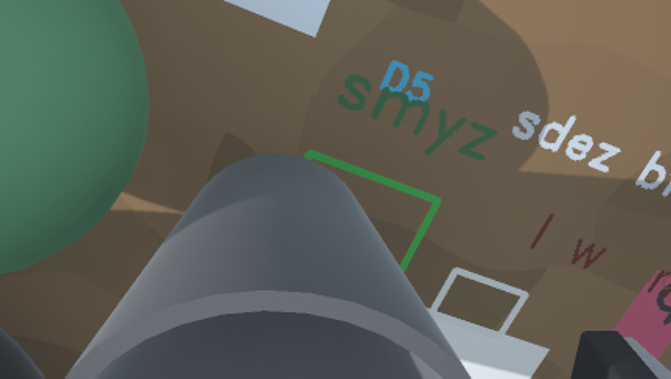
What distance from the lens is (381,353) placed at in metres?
0.13

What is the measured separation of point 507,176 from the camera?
0.16 meters

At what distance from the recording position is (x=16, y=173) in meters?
0.09

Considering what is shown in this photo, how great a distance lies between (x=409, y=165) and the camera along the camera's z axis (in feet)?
0.51

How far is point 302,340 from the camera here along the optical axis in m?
0.15

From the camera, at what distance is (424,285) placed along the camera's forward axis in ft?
0.55

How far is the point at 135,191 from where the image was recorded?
0.15 m
